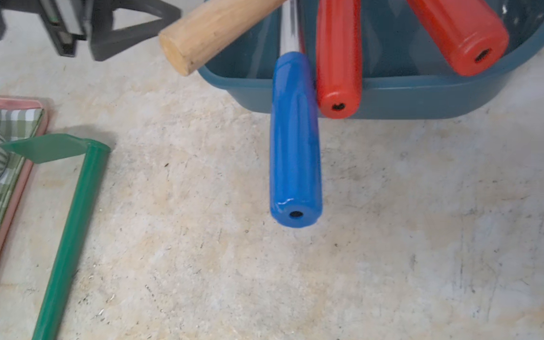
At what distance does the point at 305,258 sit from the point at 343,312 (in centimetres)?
4.8

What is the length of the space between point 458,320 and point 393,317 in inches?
1.51

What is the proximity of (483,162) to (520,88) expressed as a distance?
0.056 m

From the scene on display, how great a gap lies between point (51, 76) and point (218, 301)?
18.02 inches

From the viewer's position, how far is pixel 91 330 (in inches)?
12.42

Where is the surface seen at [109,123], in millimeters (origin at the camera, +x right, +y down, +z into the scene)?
(-217, -55, 413)

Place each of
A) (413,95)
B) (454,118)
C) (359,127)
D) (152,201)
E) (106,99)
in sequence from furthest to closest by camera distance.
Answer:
(106,99) > (152,201) > (359,127) > (454,118) > (413,95)

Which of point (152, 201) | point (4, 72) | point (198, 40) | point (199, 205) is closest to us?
point (198, 40)

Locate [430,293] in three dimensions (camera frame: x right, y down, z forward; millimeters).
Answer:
(108, 81, 229)

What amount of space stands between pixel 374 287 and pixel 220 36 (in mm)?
191

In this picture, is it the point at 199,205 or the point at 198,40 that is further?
the point at 199,205

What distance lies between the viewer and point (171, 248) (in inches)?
12.40

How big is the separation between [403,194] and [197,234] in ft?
0.613

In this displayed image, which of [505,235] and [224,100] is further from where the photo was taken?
[224,100]

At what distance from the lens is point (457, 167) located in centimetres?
25.2

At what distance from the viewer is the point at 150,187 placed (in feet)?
1.152

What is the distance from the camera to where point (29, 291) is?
0.368 m

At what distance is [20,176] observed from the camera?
17.03 inches

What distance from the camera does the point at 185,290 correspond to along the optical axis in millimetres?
293

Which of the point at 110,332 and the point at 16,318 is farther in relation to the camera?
the point at 16,318

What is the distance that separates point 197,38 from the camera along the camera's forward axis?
174 millimetres

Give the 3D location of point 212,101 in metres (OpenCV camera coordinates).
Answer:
(-0.068, -0.067, 0.359)

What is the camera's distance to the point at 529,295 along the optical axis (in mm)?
212
